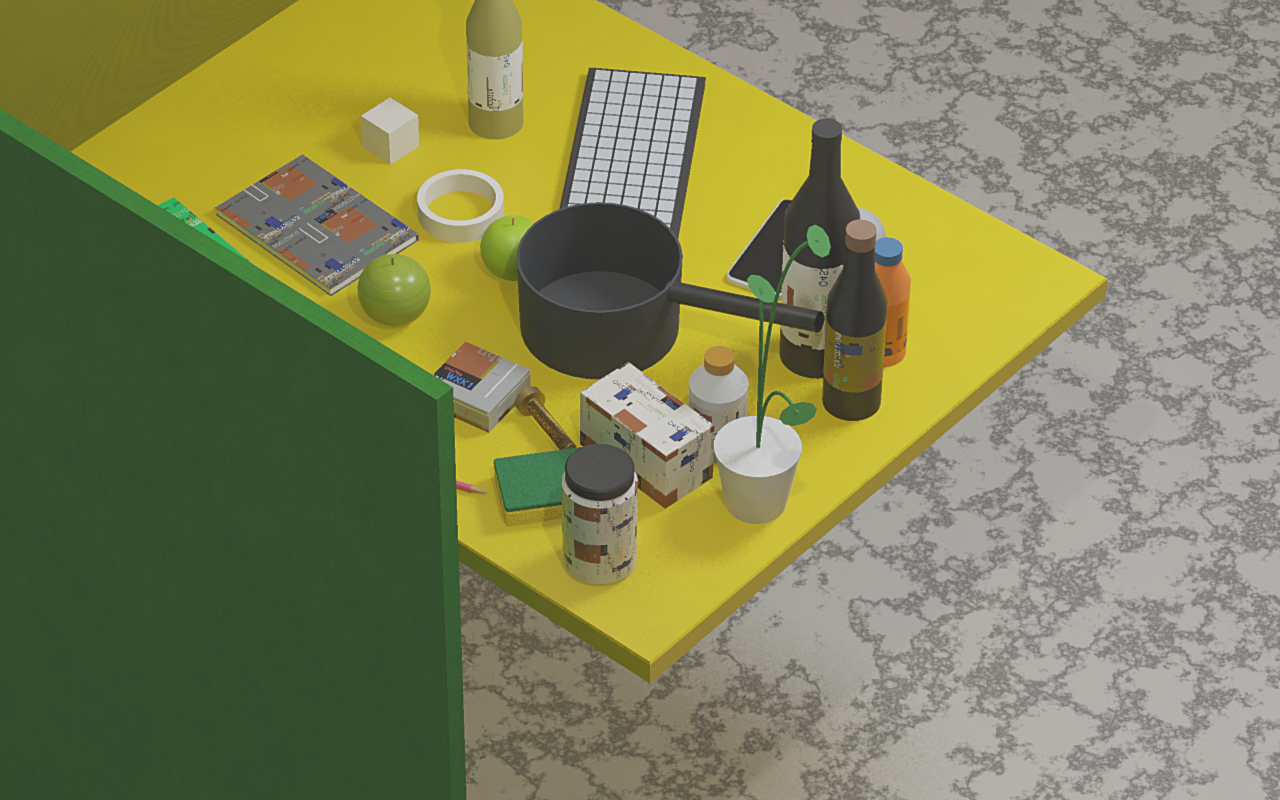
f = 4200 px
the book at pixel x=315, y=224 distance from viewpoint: 4.45m
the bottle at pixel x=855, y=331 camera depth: 4.17m
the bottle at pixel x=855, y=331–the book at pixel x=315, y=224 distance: 0.64m
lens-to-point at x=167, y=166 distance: 4.53m
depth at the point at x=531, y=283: 4.36m
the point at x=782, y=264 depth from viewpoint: 4.41m
